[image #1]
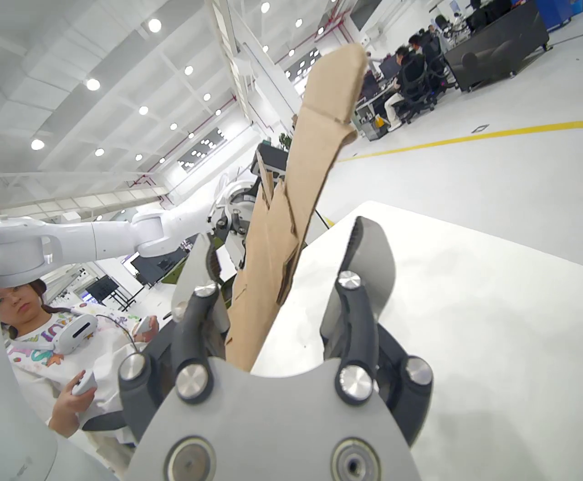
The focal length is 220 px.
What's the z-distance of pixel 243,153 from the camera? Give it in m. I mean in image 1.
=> 5.98
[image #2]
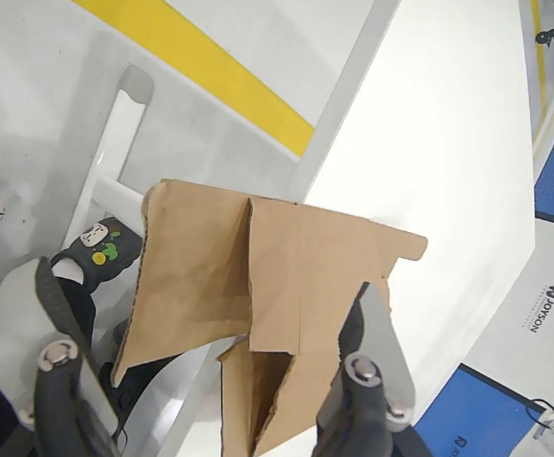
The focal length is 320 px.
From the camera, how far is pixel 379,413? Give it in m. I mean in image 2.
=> 0.08
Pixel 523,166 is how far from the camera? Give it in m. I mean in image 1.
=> 1.10
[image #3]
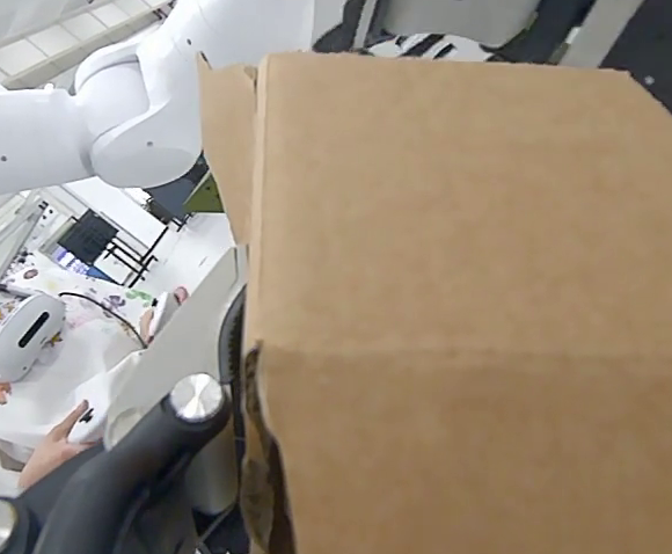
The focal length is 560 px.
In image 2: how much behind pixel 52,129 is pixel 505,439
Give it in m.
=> 2.05
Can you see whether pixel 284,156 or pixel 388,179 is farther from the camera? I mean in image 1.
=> pixel 388,179
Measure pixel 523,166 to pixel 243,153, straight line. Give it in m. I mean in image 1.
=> 5.75
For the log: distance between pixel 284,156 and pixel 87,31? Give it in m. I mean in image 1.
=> 4.89
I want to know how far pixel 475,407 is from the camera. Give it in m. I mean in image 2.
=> 2.83
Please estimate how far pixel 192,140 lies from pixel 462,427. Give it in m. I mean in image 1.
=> 7.16
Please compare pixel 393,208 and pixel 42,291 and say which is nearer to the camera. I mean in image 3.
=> pixel 393,208
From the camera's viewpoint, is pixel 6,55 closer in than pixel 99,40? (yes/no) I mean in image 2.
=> Yes
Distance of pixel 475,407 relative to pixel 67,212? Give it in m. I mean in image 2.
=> 3.49
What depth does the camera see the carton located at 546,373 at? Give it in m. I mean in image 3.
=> 0.06
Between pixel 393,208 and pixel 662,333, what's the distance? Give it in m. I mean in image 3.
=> 0.04
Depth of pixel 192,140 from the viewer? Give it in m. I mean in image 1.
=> 6.16
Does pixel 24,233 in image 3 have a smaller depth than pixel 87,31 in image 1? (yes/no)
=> No
